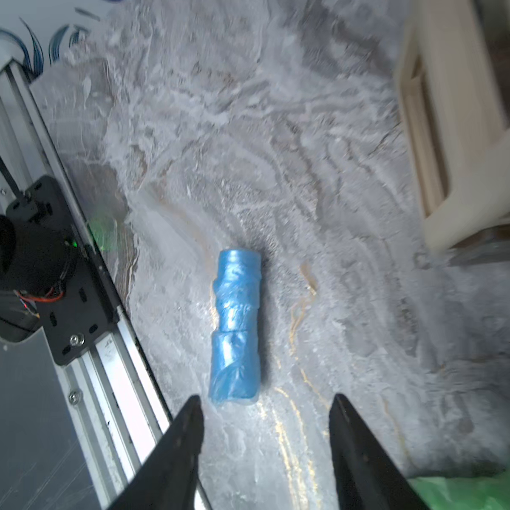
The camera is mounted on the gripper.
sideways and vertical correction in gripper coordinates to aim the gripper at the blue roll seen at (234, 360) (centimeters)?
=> 2.7cm left and 7.9cm down
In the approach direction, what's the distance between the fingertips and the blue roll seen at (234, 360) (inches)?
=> 3.8in
